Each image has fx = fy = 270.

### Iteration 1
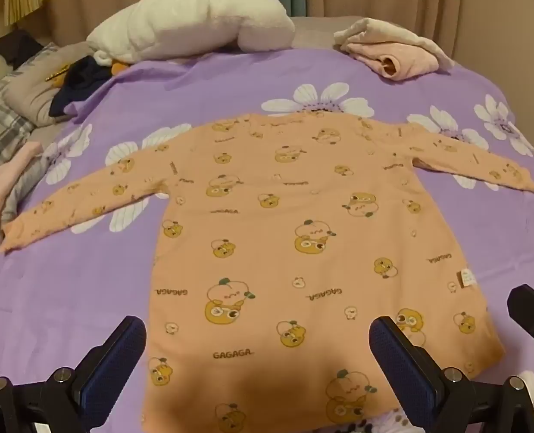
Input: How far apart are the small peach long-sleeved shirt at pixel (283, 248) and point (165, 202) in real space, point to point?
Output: 17.3 centimetres
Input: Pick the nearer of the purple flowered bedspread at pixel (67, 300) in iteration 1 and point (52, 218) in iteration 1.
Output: the purple flowered bedspread at pixel (67, 300) in iteration 1
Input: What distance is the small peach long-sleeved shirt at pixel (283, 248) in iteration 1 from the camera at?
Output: 27.3 centimetres

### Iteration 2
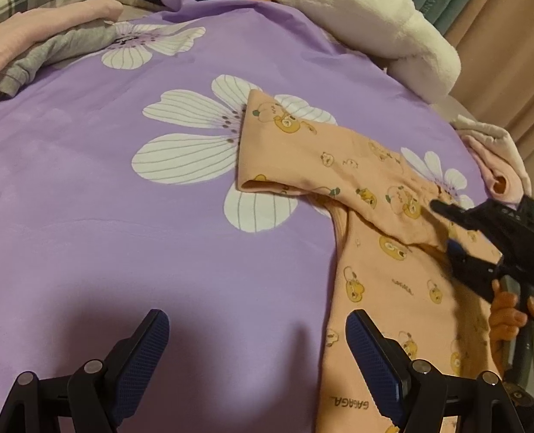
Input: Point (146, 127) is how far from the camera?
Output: 20.2 centimetres

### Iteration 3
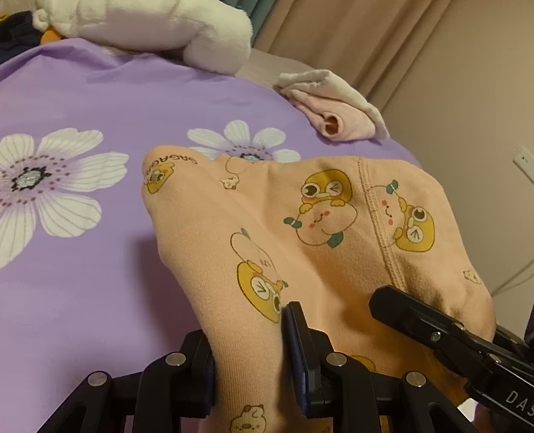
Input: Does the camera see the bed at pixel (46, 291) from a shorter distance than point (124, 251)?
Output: yep
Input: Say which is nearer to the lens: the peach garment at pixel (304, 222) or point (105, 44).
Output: the peach garment at pixel (304, 222)
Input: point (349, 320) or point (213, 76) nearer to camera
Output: point (349, 320)
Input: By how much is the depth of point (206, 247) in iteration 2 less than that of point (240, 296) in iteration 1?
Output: 8.0 centimetres
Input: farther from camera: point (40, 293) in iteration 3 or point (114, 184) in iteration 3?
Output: point (114, 184) in iteration 3

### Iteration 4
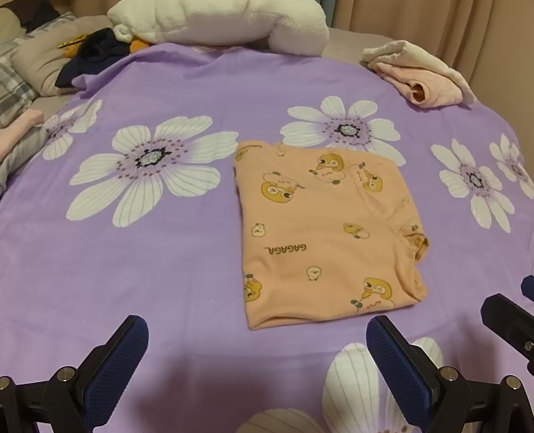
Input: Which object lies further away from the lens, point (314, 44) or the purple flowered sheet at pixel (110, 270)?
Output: point (314, 44)
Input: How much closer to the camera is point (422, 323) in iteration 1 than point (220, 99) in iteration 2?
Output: 6.6 centimetres
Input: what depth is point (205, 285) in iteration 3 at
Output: 9.1 centimetres
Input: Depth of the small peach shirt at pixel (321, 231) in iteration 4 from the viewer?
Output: 24.6 centimetres
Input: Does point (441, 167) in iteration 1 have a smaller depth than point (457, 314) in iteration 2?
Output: nope
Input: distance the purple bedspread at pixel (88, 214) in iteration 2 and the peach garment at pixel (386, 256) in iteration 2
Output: 22.8 centimetres
